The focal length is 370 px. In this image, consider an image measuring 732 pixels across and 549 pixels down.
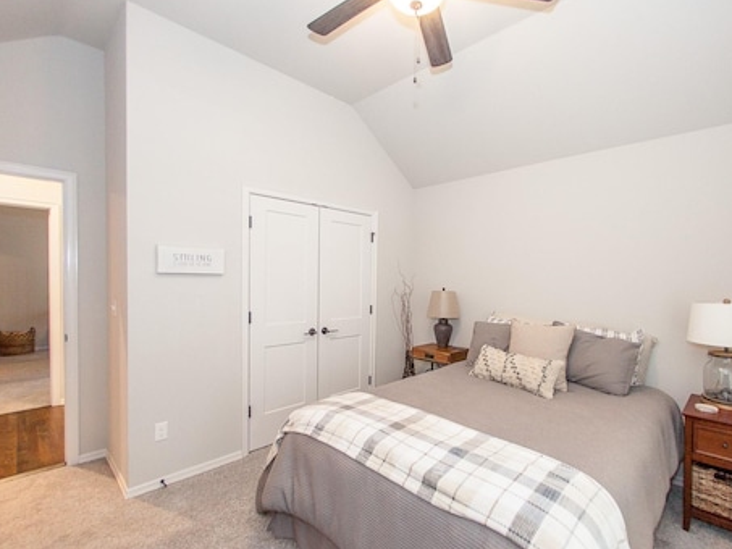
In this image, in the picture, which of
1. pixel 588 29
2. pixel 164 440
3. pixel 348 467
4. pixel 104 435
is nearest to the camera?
pixel 348 467

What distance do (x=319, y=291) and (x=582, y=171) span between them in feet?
7.98

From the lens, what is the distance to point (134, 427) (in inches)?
97.1

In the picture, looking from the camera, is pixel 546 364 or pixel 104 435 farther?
pixel 104 435

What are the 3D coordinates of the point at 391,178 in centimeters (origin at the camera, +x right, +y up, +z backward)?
(32, 100, -398)

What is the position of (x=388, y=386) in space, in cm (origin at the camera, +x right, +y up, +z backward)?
(17, -74, -235)

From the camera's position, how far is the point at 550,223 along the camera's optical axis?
2.98 metres

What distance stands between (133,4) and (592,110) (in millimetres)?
3012

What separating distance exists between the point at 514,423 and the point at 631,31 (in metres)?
2.31

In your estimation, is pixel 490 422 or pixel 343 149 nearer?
pixel 490 422

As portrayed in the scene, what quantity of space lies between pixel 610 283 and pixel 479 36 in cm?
199

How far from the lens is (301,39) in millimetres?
2749

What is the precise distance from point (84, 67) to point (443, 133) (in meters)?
2.71

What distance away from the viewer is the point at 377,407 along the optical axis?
1886 millimetres

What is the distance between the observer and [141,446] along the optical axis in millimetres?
2487

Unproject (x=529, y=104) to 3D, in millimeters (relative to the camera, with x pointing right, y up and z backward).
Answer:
(1252, 1269, -2719)

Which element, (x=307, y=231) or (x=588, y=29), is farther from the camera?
(x=307, y=231)

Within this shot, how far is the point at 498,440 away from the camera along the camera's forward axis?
4.87 feet

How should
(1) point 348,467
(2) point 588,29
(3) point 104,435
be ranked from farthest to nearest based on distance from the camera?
1. (3) point 104,435
2. (2) point 588,29
3. (1) point 348,467

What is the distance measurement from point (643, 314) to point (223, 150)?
3.26 metres

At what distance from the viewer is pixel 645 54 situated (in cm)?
209

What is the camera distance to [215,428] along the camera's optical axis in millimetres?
2790

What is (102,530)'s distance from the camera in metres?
2.12
